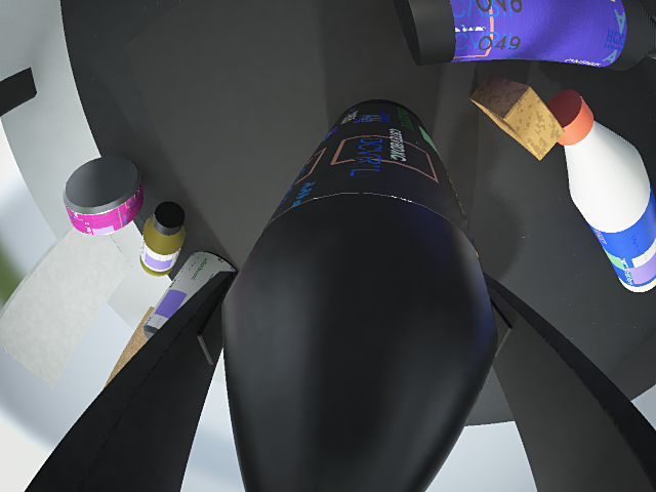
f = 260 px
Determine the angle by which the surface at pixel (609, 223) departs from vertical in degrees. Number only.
48
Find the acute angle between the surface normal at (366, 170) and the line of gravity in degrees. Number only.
90
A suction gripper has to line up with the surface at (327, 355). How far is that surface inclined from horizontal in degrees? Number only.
64
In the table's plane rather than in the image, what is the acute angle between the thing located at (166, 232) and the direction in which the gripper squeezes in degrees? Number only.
49
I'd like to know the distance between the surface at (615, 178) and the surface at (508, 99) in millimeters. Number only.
81
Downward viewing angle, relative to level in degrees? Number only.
47
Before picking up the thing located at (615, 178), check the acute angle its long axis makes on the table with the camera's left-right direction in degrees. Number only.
25
